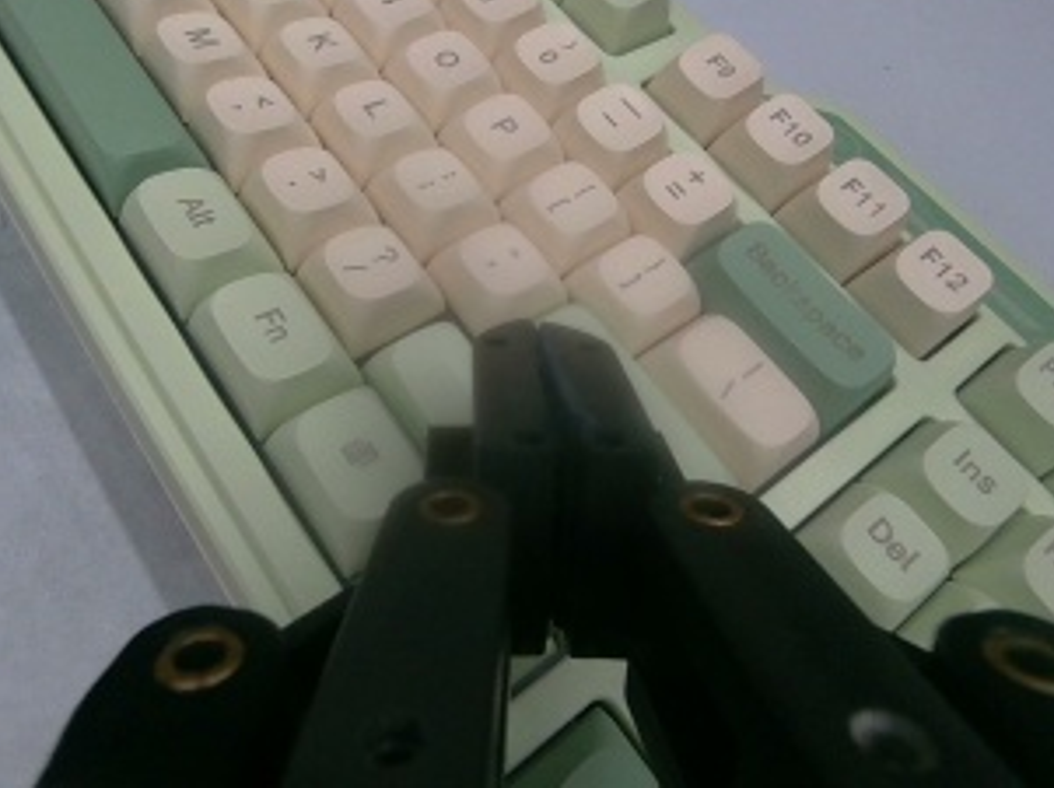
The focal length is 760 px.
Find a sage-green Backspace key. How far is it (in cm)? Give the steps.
Position in the image: (793, 320)
Endpoints: (726, 239), (866, 400)
Span in the image = √((866 - 726)² + (400 - 239)²) = 213 px
Real span ≈ 3.4 cm
Distance from the camera = focal length · real span / span in the image = 760 · 3.4 / 213 = 12.1 cm
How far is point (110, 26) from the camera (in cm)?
13.5
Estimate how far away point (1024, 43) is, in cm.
26.2
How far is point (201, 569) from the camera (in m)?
0.12
